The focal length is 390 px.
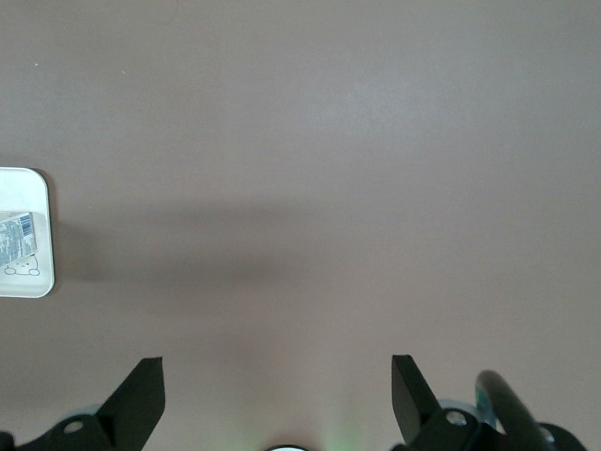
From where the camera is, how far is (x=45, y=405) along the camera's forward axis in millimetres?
710

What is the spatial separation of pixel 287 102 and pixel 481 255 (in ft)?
1.311

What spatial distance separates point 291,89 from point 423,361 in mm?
507

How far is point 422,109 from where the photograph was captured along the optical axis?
59.1cm

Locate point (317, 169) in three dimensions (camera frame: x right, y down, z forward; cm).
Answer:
(2.7, -8.9, 61.3)

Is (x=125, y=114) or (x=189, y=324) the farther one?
(x=189, y=324)

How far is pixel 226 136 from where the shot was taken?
607 millimetres

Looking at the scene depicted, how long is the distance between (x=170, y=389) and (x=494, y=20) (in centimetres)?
80.5

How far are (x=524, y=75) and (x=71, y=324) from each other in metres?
0.848

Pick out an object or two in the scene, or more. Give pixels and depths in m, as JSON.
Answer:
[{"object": "milk", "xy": [6, 242], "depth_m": 0.579}]

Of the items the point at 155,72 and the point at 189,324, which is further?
the point at 189,324

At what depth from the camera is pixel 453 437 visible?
0.098 metres

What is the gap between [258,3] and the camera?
56.8cm

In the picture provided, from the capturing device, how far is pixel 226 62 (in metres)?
0.586

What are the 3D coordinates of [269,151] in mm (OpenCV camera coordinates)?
(-49, -117, 609)

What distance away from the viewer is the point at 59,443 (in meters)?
0.098

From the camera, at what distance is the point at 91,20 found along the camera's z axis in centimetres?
57.9

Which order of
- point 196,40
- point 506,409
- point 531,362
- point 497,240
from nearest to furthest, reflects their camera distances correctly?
1. point 506,409
2. point 196,40
3. point 497,240
4. point 531,362
